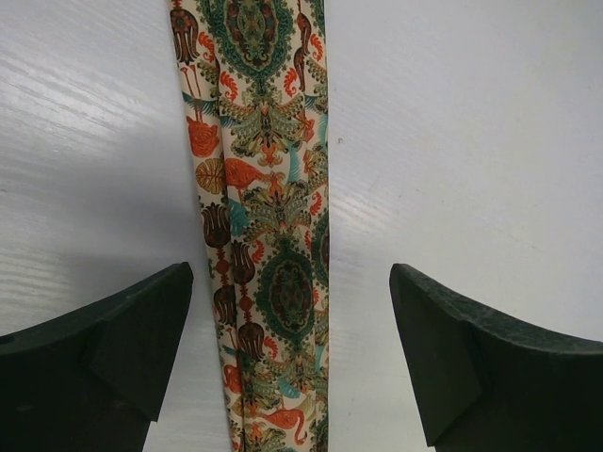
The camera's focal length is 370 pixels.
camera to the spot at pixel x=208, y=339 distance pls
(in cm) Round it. 16
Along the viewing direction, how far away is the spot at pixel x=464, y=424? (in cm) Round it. 9
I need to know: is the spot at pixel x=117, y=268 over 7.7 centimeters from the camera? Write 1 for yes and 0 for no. 1
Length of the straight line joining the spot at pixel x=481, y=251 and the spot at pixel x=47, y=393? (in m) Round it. 0.22
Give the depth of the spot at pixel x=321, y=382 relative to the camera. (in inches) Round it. 7
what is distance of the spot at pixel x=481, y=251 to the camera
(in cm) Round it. 22
